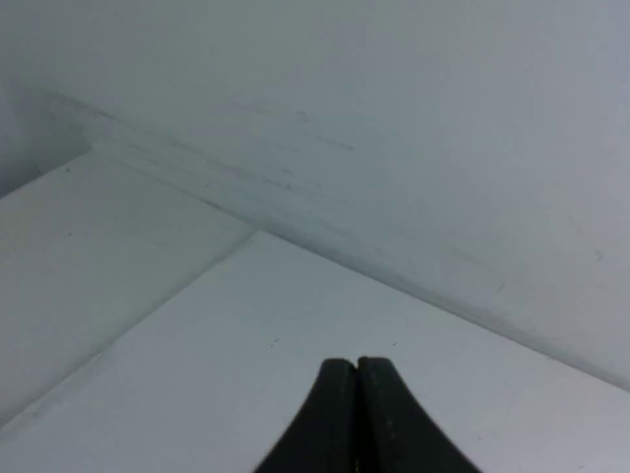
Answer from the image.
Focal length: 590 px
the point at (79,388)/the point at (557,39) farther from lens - The point at (79,388).
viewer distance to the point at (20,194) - 116cm.
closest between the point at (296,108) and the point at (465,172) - The point at (465,172).
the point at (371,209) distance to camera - 80cm.
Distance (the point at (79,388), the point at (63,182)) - 51cm.
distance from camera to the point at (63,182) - 117cm.
